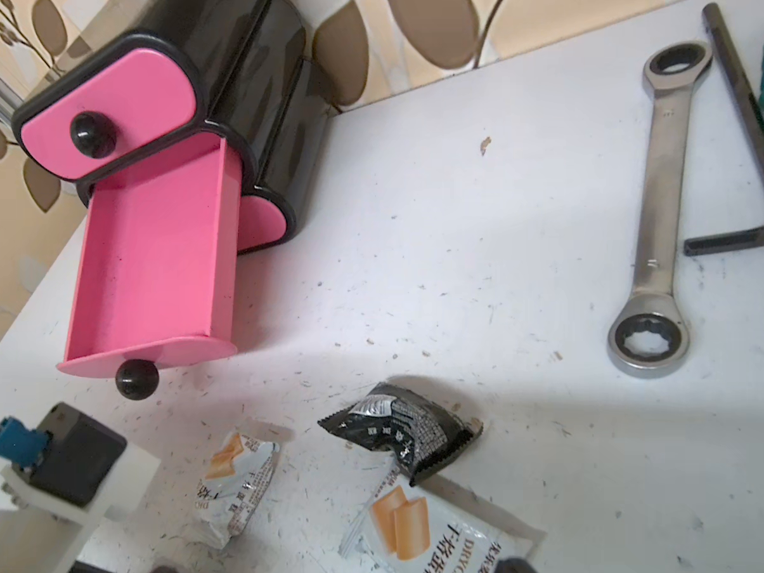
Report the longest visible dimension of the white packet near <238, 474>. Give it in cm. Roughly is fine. around 7 cm
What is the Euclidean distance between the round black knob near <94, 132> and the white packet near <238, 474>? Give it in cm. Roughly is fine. around 26 cm
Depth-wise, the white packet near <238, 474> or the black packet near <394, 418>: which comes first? the black packet
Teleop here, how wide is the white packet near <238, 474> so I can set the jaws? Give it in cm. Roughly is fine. around 4 cm
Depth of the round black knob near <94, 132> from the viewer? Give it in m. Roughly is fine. around 0.32 m
